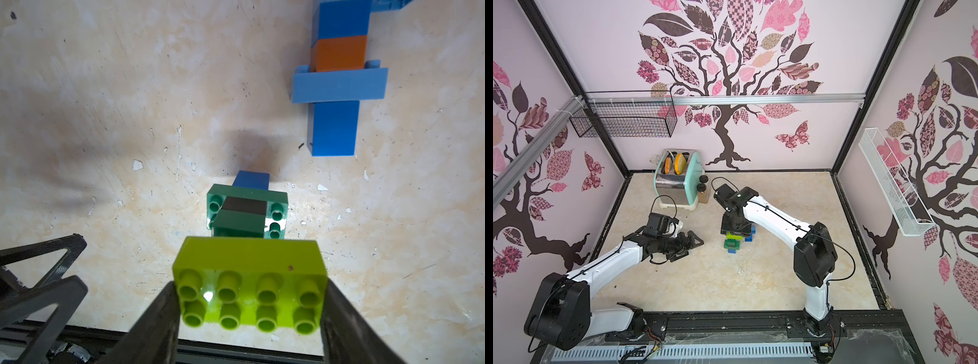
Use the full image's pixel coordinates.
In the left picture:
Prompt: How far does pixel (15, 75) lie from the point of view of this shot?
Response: 216 millimetres

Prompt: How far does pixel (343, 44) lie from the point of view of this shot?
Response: 134 millimetres

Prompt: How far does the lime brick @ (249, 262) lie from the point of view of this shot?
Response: 88 millimetres

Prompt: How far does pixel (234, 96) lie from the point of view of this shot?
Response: 187 millimetres

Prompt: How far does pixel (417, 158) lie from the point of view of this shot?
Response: 178 millimetres

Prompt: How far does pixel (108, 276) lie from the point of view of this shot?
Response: 299 millimetres

